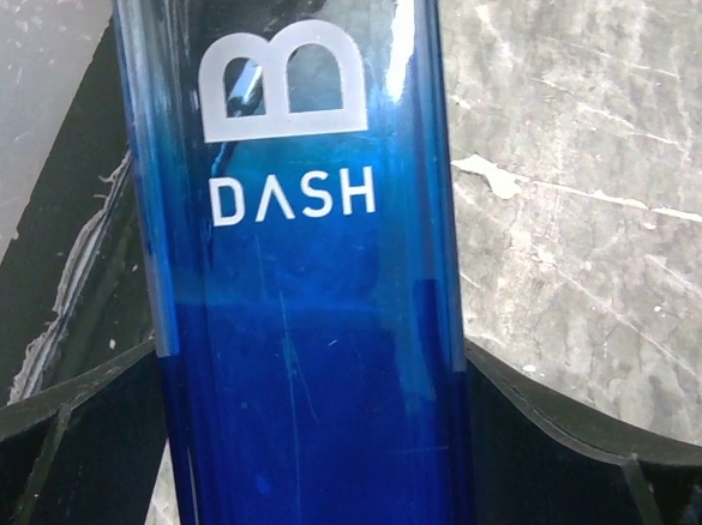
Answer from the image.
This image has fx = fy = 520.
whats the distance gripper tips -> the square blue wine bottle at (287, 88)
About 7.8 cm straight-line.
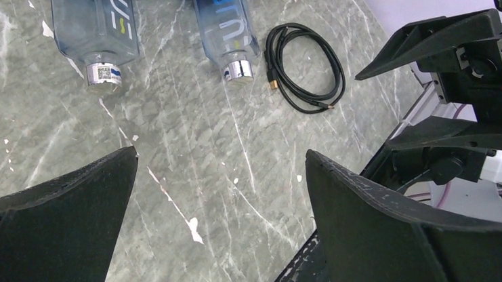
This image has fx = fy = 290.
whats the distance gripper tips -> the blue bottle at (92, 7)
About 20.8 cm straight-line.
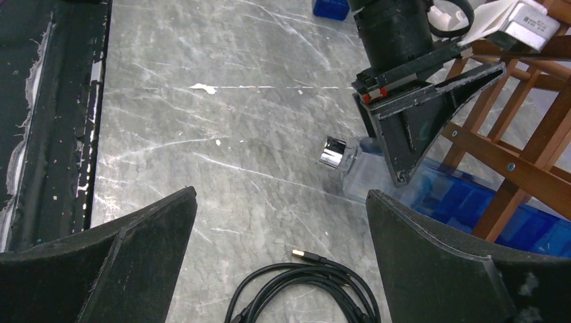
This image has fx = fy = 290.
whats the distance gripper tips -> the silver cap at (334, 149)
About 15.9 cm straight-line.
